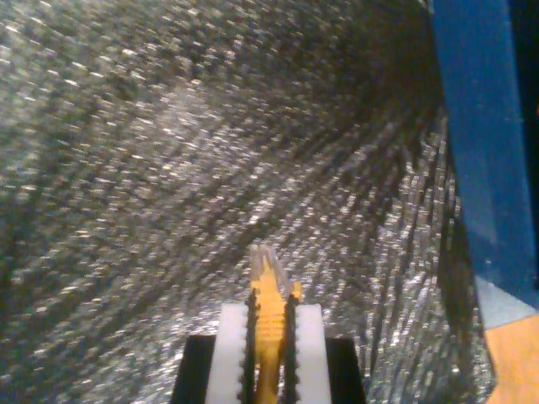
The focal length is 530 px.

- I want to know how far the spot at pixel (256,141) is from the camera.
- approx. 29.4 cm
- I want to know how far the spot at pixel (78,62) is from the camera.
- approx. 26.8 cm
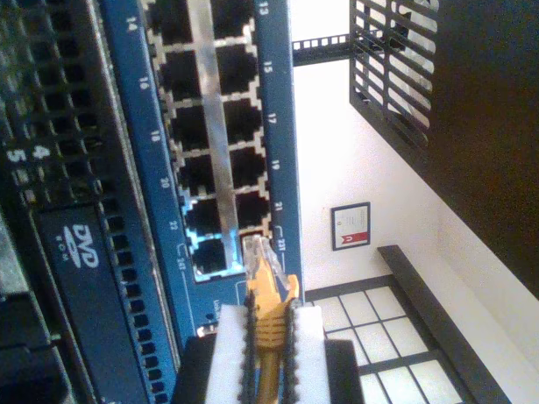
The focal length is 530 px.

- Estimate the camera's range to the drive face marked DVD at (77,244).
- approx. 13.5 cm
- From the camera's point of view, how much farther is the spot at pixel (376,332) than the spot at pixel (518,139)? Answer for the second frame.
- approx. 376.1 cm
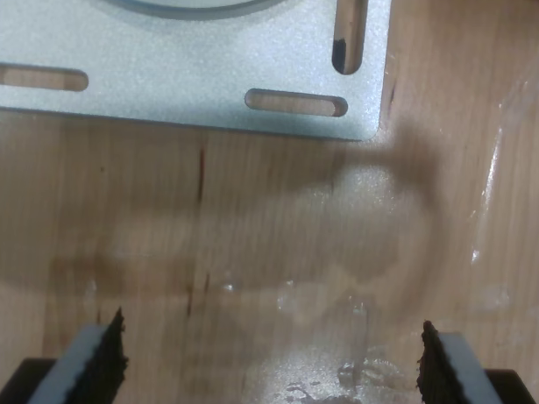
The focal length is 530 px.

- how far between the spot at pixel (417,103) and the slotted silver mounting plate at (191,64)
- approx. 7.2 cm
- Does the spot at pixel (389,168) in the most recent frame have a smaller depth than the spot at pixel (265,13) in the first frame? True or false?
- true
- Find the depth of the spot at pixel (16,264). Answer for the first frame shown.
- approx. 26.9 cm
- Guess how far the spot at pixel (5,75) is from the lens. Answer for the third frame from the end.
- approx. 25.9 cm
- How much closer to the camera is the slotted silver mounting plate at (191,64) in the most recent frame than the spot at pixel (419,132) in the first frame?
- 15.5 cm
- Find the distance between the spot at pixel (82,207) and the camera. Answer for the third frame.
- approx. 16.6 cm
